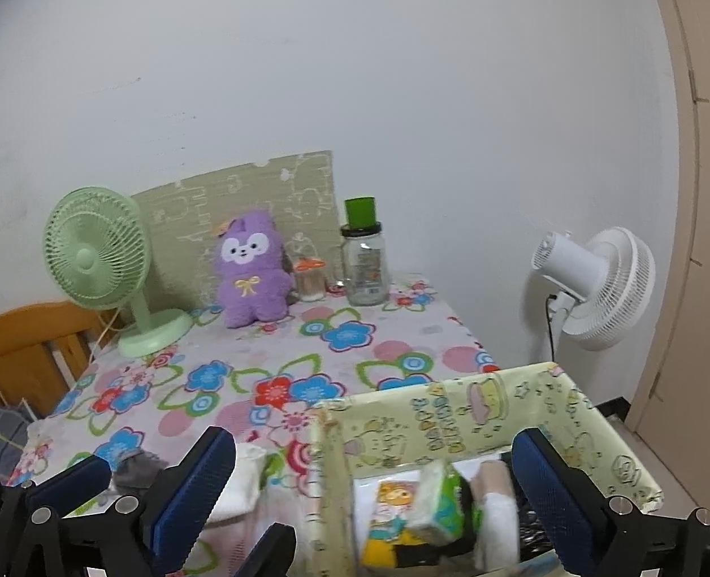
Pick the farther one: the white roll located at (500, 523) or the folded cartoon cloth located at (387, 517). folded cartoon cloth
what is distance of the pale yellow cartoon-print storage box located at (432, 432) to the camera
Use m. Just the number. 0.248
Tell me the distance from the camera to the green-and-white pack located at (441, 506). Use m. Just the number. 0.174
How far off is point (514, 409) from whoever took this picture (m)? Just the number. 0.248
